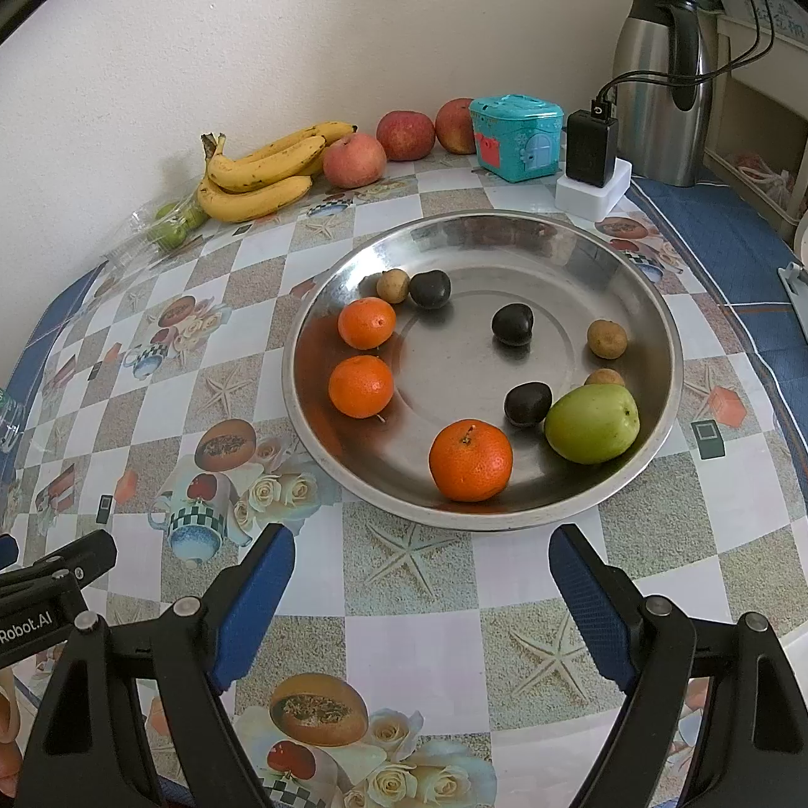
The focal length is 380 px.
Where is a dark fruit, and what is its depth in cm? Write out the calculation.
Position in the image: (529, 402)
Endpoints: (527, 383), (527, 426)
Span in the image = 426 − 383 = 43 px
Actual span ≈ 2.2 cm
Depth = focal length × actual span / span in the image = 380 × 2.2 / 43 = 19.4 cm
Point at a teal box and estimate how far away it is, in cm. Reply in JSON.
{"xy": [515, 130], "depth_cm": 27.7}
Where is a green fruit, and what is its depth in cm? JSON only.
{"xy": [592, 424], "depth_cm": 15.6}
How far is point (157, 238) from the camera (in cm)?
39.2
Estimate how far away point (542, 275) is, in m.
0.26
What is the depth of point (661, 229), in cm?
27.3
